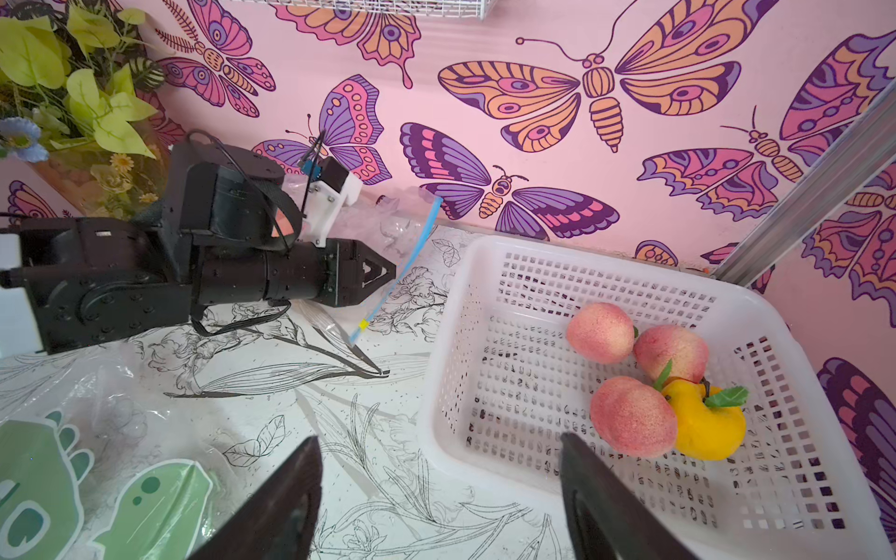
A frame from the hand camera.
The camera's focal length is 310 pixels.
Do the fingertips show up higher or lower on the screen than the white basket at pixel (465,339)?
lower
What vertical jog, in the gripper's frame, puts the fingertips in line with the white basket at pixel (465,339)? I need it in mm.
down: 140
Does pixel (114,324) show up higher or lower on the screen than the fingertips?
higher
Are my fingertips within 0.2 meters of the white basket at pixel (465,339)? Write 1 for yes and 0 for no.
0
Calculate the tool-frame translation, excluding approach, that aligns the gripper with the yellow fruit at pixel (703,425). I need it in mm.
right: 253; down: 170
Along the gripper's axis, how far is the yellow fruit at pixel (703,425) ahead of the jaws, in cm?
15
